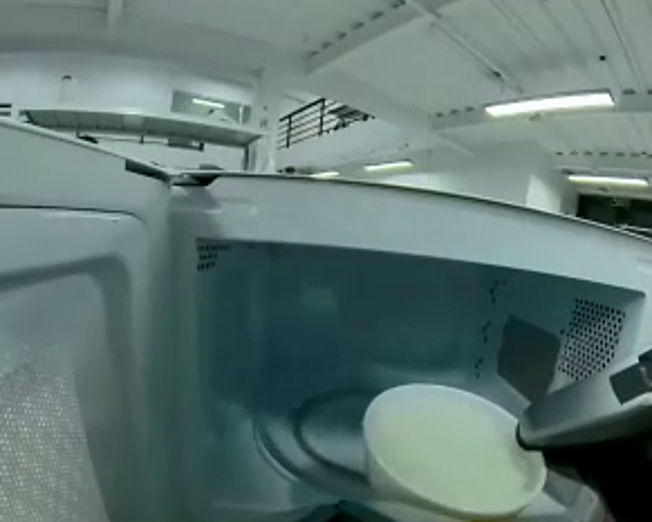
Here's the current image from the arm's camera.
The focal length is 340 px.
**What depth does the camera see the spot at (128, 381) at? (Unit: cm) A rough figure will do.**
14 centimeters.

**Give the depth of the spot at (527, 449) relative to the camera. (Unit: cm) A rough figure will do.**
15 centimeters.

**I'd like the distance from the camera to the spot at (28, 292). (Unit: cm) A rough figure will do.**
9 centimeters.

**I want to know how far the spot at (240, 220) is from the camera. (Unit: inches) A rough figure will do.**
7 inches.

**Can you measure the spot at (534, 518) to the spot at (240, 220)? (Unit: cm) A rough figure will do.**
30 centimeters.

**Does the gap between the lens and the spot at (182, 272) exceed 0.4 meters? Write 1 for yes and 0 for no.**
0

